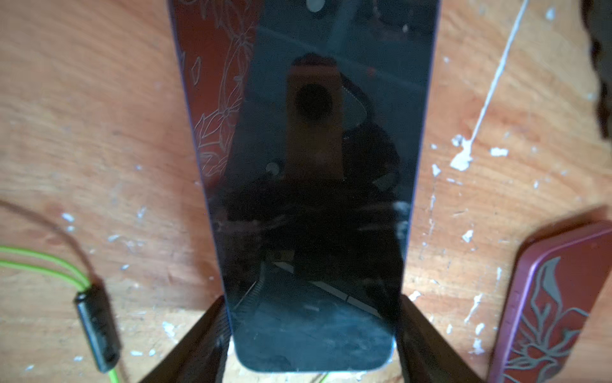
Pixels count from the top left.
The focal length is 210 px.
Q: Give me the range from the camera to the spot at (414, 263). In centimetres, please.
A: The spot at (414, 263) sits about 11.3 centimetres away.
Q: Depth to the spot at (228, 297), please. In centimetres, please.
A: The spot at (228, 297) sits about 8.4 centimetres away.
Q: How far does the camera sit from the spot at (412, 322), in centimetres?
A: I'd estimate 7.7 centimetres.
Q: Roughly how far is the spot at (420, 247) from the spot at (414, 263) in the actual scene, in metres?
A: My estimate is 0.009 metres.
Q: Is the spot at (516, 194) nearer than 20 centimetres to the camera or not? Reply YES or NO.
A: YES
